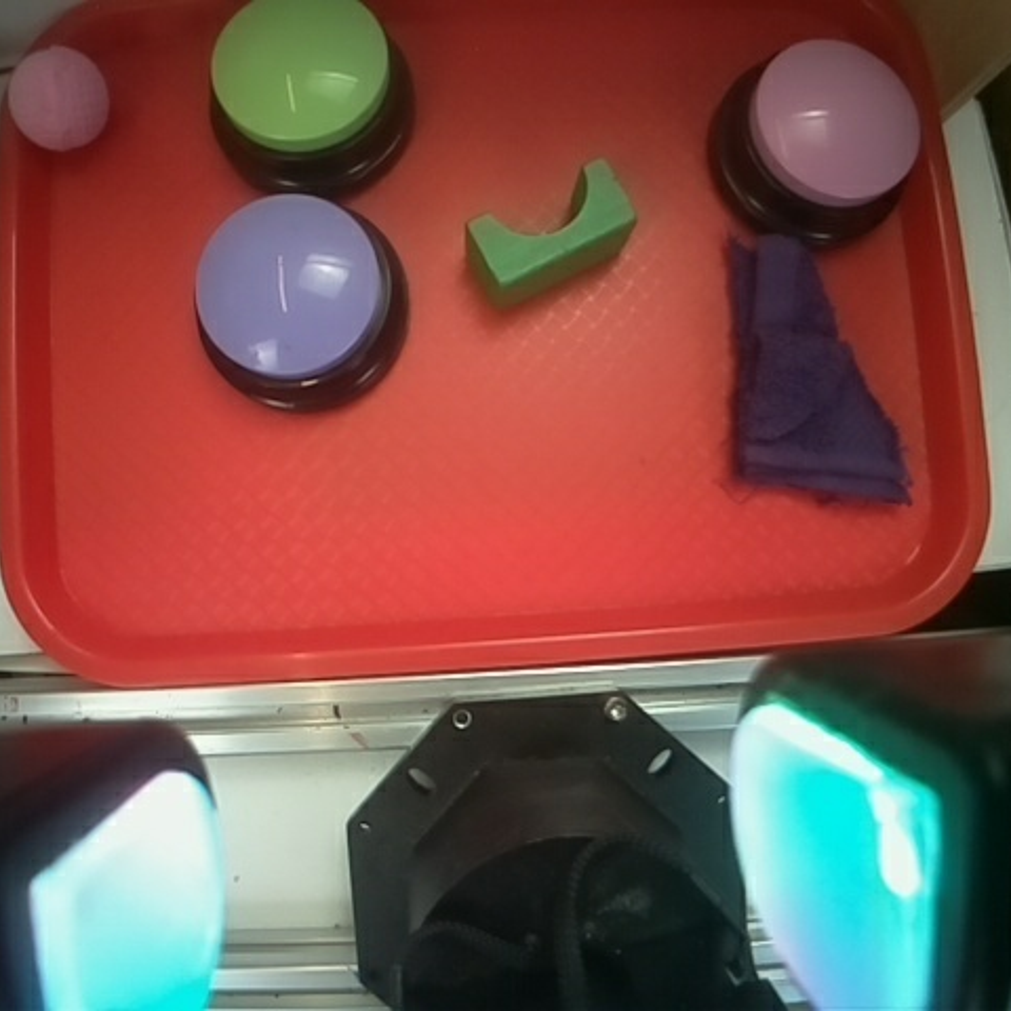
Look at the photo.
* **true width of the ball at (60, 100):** 4.1 cm
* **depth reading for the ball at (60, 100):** 27.2 cm
